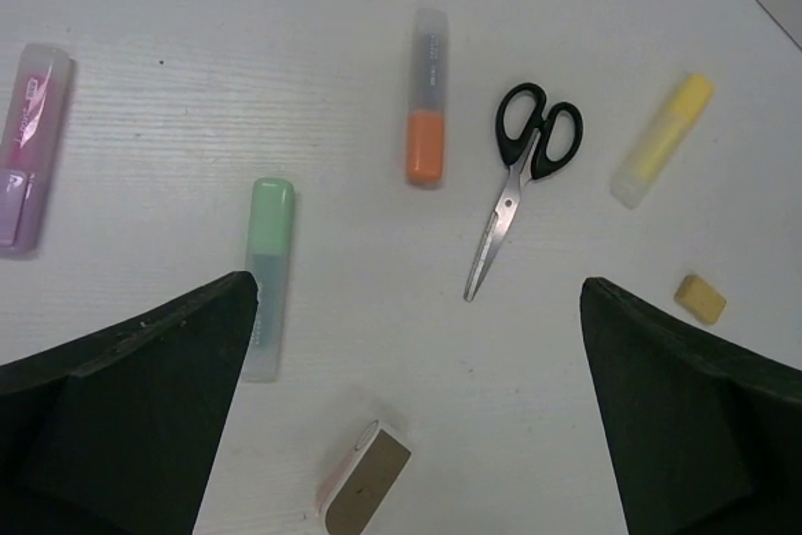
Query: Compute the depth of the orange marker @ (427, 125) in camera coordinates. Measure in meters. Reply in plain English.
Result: Depth: 0.346 metres.
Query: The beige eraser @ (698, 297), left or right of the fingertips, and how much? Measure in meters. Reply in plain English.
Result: Should be 0.197 metres to the right.
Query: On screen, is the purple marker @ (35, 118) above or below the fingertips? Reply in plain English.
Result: The purple marker @ (35, 118) appears above the fingertips in the photo.
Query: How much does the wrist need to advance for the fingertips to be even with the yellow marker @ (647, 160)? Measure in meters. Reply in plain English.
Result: 0.204 metres more.
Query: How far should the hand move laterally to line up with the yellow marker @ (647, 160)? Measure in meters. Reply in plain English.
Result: It's 0.160 metres to the right.
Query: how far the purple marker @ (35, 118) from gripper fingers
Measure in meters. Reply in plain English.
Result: roughly 0.267 metres
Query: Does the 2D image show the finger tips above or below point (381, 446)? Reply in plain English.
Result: In the 2D image, the finger tips are above point (381, 446).
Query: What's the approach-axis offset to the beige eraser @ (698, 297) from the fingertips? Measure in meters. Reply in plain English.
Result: Estimated 0.125 metres.
